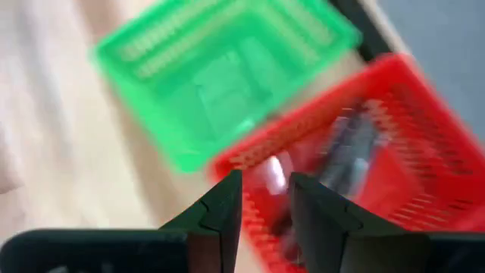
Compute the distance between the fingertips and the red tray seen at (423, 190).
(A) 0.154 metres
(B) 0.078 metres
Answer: A
